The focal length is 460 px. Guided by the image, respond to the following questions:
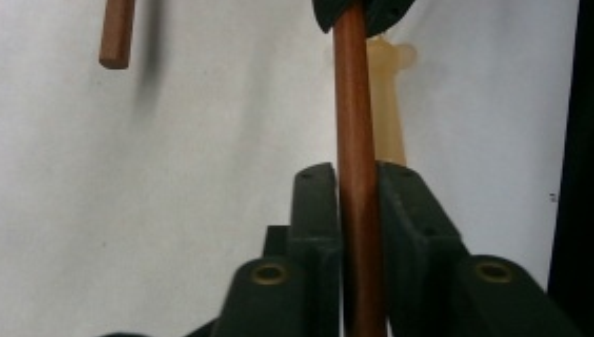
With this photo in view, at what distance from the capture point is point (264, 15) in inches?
6.59

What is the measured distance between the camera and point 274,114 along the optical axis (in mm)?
158

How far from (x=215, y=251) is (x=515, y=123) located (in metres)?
0.111

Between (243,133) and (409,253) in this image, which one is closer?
(409,253)

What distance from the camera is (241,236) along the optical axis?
149 mm

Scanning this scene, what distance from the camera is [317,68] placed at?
0.533 ft

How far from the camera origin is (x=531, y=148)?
155 millimetres

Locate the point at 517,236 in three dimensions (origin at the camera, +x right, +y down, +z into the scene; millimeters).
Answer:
(73, 23, 148)

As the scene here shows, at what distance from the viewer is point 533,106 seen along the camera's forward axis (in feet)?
0.521

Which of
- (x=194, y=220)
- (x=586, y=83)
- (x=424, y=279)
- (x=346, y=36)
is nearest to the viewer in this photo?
(x=424, y=279)

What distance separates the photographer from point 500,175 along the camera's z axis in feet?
0.502

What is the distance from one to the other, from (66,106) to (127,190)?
0.038 meters

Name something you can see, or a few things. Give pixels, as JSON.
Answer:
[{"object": "thin brown stick", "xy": [352, 106]}]

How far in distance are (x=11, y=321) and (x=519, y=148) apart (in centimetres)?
17.4

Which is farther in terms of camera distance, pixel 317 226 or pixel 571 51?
pixel 571 51

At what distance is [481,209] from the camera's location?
5.92 inches

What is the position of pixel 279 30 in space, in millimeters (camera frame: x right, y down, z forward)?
(-6, -50, 166)

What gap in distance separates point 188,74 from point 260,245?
65 millimetres
